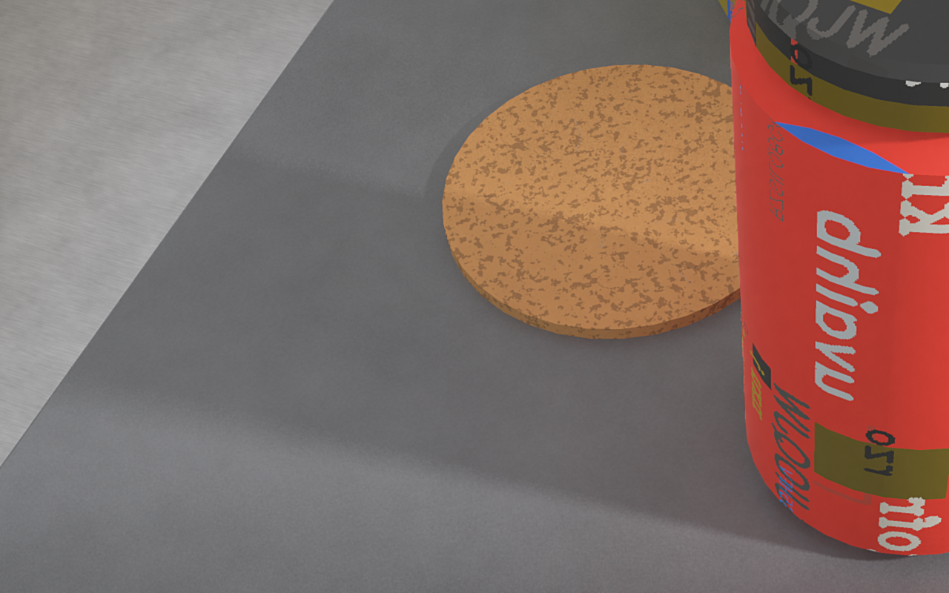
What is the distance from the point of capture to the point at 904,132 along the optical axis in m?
0.28

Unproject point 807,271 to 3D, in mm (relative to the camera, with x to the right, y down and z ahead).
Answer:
(60, -5, 313)

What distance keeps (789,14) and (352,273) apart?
19.7cm

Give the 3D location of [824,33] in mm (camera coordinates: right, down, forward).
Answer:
(56, -42, 274)

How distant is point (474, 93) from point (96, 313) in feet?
3.15

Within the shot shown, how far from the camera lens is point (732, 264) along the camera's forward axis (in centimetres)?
43.1

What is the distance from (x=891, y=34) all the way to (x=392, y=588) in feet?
0.59

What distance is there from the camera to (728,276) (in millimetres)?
428

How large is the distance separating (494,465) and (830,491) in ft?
0.28

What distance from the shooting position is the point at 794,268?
31.6cm

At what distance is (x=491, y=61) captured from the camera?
49.6 cm

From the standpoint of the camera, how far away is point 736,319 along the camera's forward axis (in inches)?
16.73

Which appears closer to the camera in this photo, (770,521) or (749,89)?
(749,89)

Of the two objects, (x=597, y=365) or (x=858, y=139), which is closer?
(x=858, y=139)

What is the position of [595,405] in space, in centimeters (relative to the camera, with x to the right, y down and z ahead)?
(2.9, 2.6, 41.5)

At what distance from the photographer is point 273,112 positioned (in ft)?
1.63

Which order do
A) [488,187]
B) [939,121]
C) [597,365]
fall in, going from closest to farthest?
[939,121], [597,365], [488,187]

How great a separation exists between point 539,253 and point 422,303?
0.107 feet

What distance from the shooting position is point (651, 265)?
434 millimetres

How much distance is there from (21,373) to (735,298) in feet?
3.38

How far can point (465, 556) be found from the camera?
1.291ft

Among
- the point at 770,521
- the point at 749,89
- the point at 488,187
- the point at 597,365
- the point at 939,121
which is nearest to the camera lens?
the point at 939,121
